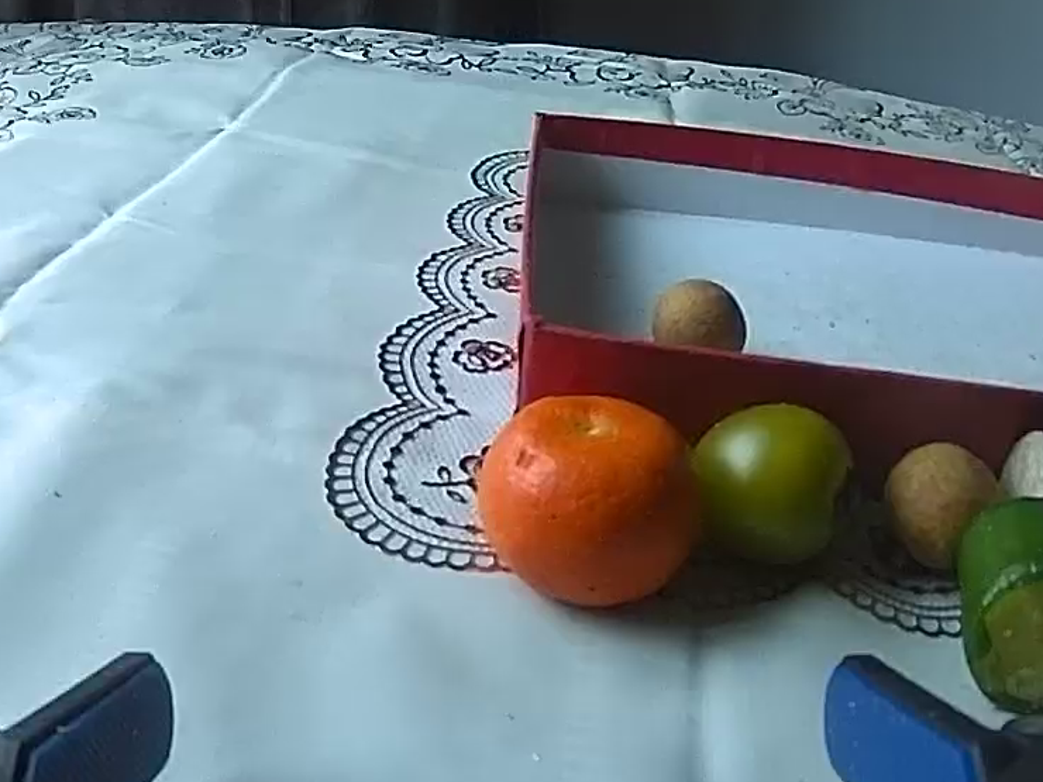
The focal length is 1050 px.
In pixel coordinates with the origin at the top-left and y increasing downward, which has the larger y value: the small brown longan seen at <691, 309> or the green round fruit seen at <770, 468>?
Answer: The green round fruit
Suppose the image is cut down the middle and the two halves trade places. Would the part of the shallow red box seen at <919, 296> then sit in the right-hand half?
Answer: No
